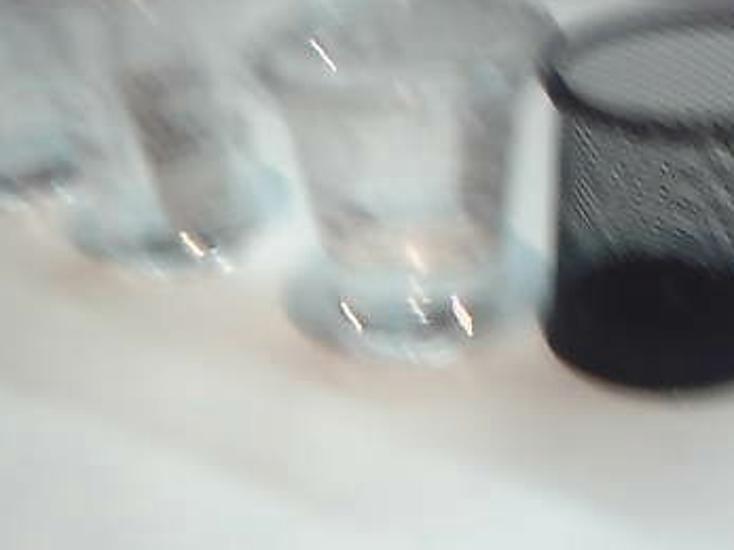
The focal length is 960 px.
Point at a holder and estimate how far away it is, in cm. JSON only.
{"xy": [699, 195], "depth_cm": 26.8}
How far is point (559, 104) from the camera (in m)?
0.272
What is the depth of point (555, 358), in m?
0.326
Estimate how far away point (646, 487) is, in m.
0.274
